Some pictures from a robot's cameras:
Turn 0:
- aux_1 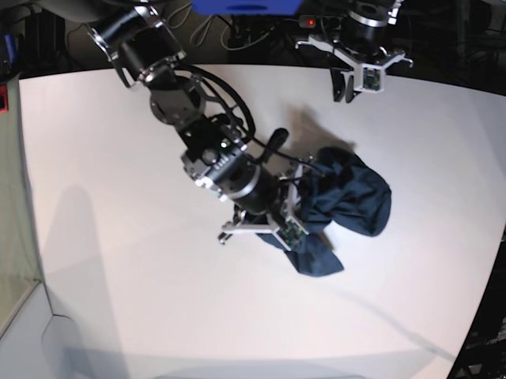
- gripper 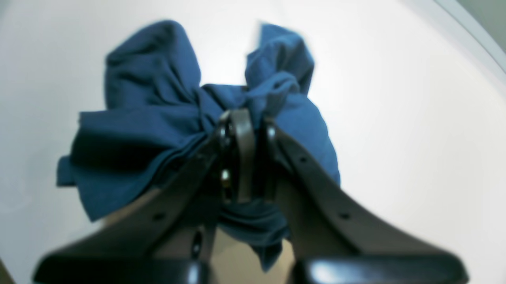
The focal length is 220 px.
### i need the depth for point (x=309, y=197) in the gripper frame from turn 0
Depth: 66 mm.

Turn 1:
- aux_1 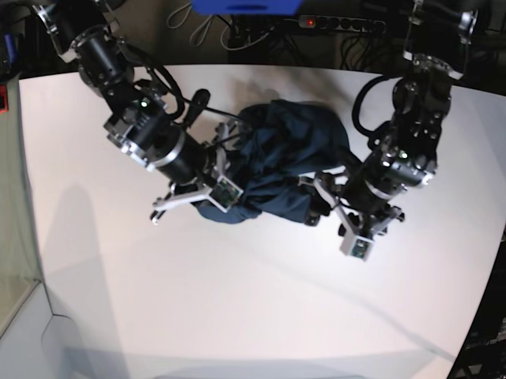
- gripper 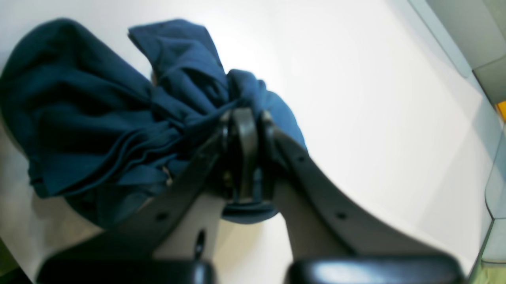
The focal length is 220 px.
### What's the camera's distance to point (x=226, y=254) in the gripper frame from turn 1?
219 mm, roughly.

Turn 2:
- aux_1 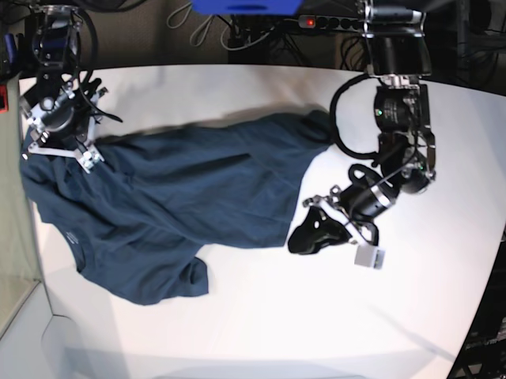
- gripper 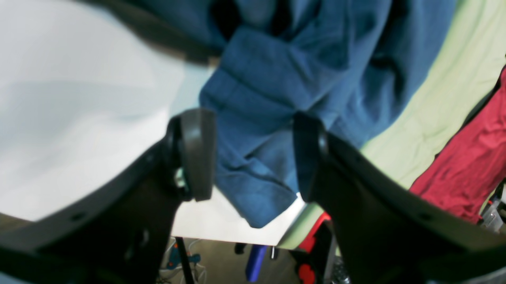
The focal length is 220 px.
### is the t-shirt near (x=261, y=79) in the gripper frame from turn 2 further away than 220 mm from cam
no

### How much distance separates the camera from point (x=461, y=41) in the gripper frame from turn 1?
About 478 mm from the camera.

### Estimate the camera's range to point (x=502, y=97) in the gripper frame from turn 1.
Around 499 mm.

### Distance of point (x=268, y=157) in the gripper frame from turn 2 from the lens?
Estimated at 147 mm.

